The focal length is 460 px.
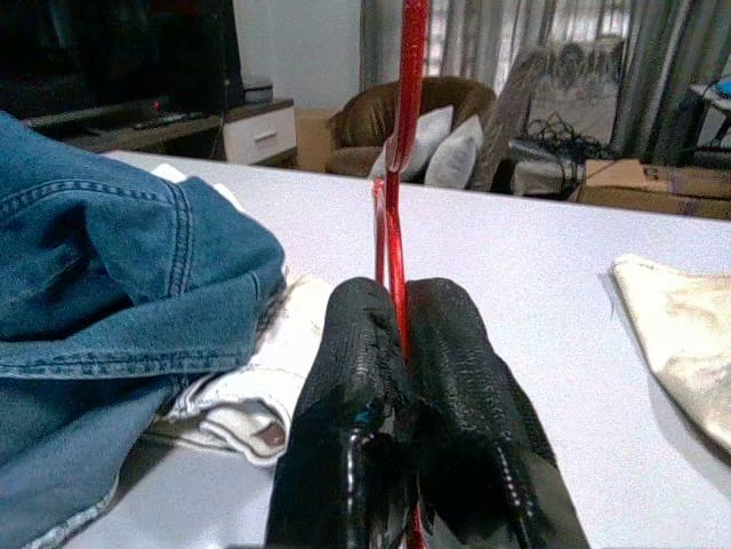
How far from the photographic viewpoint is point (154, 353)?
0.23 meters

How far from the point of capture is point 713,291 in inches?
15.54

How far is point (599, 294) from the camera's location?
42.8cm

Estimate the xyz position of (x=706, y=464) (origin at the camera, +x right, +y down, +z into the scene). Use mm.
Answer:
(195, 113, 263)

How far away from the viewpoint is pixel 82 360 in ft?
0.67

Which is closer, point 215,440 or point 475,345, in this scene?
point 475,345

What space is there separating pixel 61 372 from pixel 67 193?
9.8 centimetres

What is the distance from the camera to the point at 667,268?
459mm

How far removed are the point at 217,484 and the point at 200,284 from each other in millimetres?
112

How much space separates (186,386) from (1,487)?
0.09 meters

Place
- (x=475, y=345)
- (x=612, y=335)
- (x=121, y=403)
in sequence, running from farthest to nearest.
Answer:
(x=612, y=335)
(x=121, y=403)
(x=475, y=345)

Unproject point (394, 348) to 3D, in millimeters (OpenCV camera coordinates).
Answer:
(4, 12, 70)

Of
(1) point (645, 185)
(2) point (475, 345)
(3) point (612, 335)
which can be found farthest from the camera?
(1) point (645, 185)

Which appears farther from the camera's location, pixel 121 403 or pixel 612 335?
pixel 612 335

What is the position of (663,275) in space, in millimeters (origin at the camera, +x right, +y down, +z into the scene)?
(282, 7, 435)

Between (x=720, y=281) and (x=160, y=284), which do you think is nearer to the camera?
(x=160, y=284)

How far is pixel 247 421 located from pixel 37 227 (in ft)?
0.49

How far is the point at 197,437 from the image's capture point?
0.903 feet

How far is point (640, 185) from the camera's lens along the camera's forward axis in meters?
1.24

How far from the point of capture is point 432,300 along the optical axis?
3.38 inches

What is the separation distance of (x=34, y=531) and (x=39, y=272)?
12.4cm

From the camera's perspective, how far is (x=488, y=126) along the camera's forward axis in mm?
1310

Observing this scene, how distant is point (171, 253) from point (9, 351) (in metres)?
0.09
